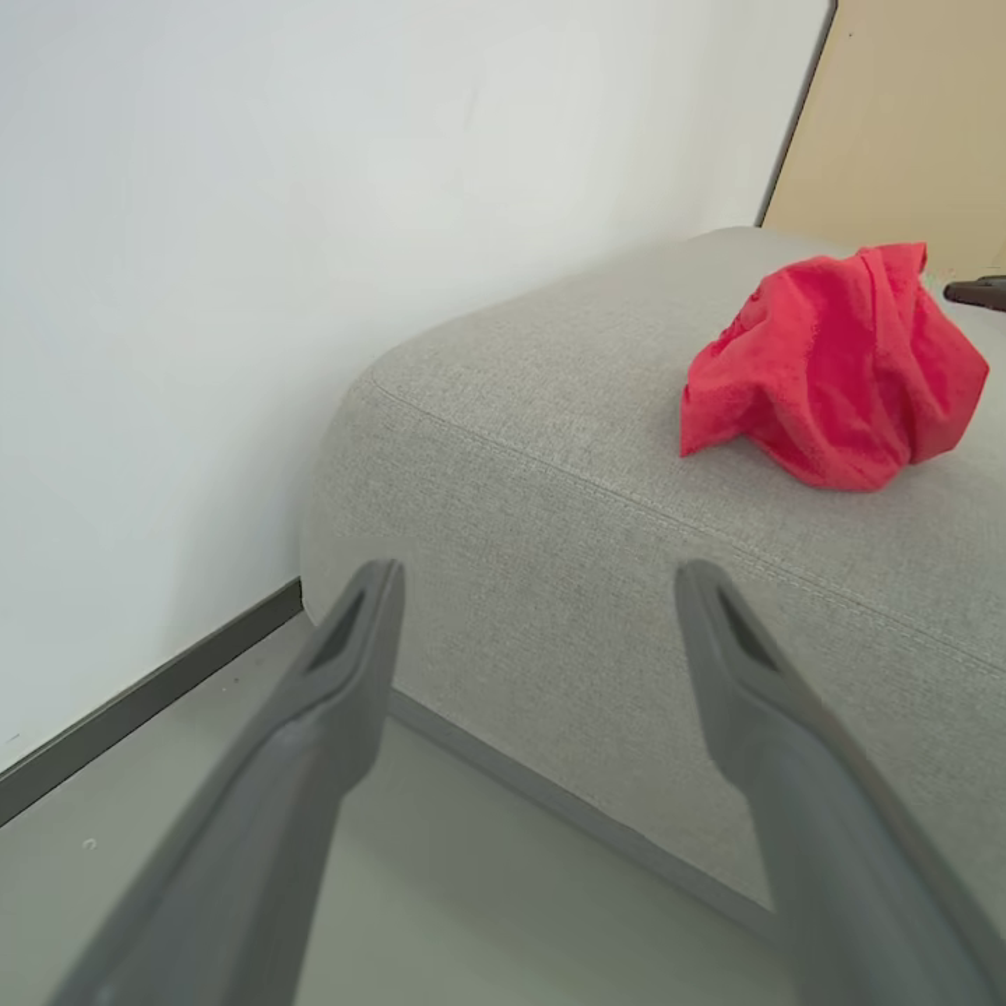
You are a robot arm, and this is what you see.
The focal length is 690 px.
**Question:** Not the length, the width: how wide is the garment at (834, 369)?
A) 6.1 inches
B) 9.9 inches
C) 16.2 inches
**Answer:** A) 6.1 inches

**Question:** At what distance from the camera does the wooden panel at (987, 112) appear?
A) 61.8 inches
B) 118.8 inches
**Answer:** A) 61.8 inches

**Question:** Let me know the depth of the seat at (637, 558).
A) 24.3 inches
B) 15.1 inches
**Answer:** B) 15.1 inches

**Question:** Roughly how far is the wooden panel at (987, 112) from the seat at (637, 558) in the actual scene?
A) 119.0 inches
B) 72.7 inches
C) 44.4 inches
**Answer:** B) 72.7 inches

